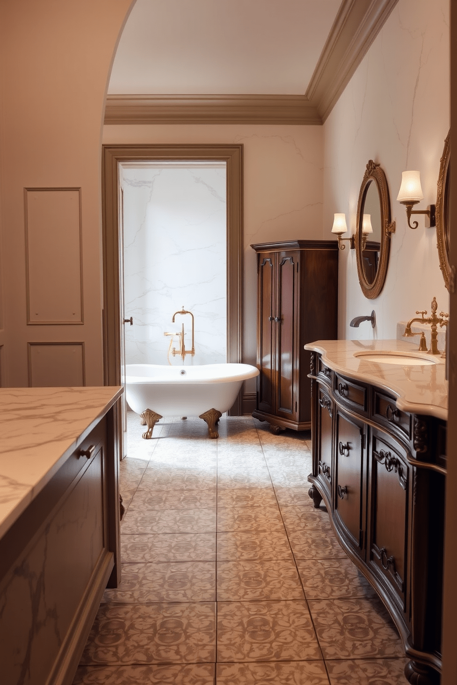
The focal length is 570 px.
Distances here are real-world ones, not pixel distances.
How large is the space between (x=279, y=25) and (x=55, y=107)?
1.85 meters

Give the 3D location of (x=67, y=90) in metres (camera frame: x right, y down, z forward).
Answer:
(-0.77, -1.20, 2.73)

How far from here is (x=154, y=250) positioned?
20.6ft

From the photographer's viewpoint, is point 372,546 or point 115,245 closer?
point 372,546

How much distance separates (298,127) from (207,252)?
1682 mm

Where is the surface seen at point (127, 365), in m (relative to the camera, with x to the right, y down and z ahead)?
(-0.97, 0.22, 5.49)

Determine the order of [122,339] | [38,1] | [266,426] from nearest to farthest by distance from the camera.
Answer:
[38,1] < [122,339] < [266,426]

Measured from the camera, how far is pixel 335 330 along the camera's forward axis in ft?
15.3

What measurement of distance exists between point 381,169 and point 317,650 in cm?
260

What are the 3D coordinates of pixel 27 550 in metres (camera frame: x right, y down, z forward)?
(-0.41, 0.42, 1.16)

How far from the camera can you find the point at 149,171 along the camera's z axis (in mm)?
6238

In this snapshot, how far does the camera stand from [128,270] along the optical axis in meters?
6.28

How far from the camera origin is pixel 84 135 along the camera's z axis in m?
2.74

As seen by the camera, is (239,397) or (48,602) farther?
(239,397)

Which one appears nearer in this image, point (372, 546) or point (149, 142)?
point (372, 546)

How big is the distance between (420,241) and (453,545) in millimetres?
2551

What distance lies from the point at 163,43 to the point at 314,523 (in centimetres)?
338

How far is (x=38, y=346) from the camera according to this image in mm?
2844

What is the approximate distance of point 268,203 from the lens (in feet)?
17.5

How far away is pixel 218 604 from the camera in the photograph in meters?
2.15

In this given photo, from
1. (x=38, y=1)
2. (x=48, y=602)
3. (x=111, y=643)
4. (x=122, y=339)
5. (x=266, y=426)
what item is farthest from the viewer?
(x=266, y=426)

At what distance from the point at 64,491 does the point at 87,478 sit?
0.30 meters

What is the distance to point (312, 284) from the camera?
4566 millimetres
